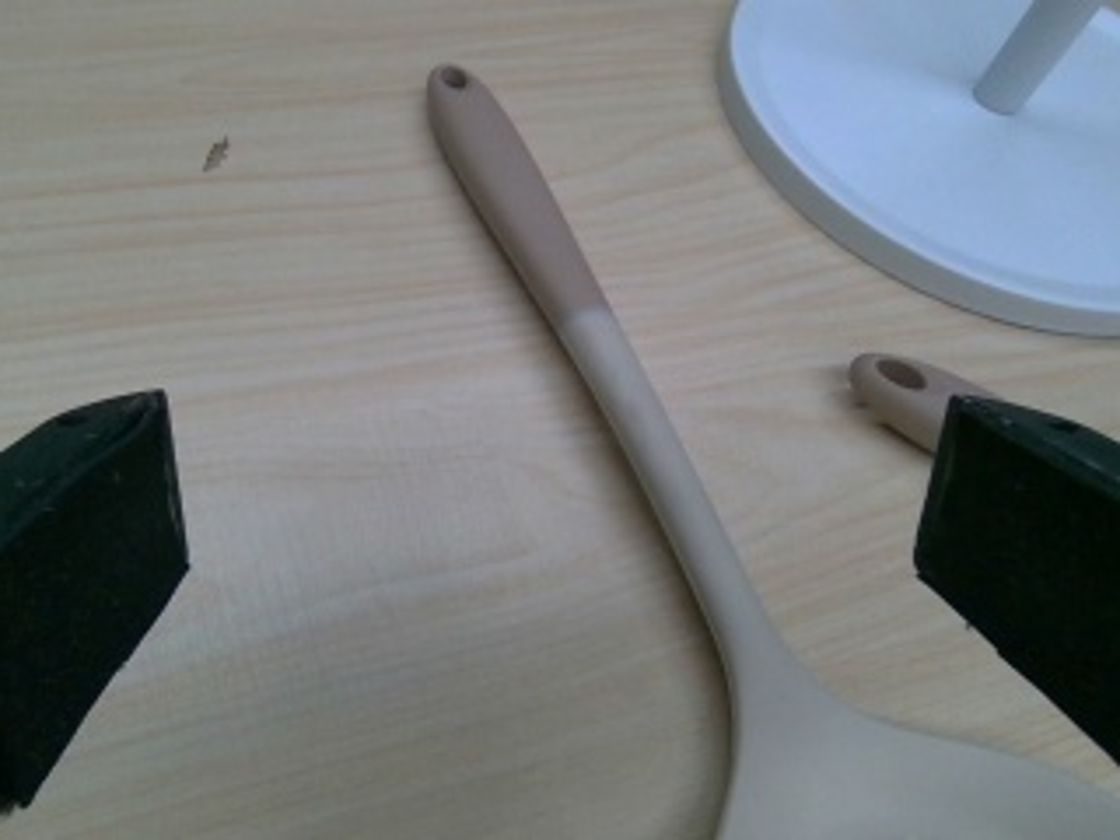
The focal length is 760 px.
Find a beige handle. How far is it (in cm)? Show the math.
Location: (908, 390)
Edge pixels: (898, 428), (929, 365)
Span in pixels = √((929 − 898)² + (428 − 365)²) = 70 px
Real span ≈ 2.0 cm
Depth = focal length × real span ÷ span in pixels = 760 × 2.0 ÷ 70 = 21.7 cm
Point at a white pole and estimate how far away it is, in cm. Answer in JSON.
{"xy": [1041, 36], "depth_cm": 26.4}
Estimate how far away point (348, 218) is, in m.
0.23
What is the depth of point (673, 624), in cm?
18.3
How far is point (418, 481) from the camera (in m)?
0.19
